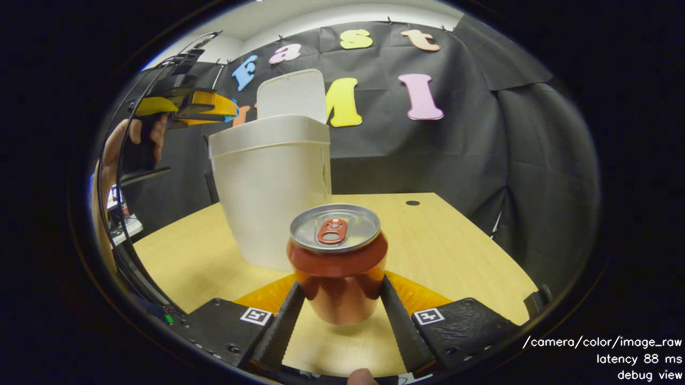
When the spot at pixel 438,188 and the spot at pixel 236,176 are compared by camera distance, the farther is the spot at pixel 438,188.
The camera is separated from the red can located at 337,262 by 3.2 inches.
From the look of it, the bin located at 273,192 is 9.2 inches from the camera.
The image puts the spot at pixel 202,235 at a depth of 16.2 inches.
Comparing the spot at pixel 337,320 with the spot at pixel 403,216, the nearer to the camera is the spot at pixel 337,320.
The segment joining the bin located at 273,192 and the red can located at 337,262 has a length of 7.4 inches.
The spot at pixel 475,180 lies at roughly 24.1 inches from the camera.
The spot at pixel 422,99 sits 22.0 inches from the camera.
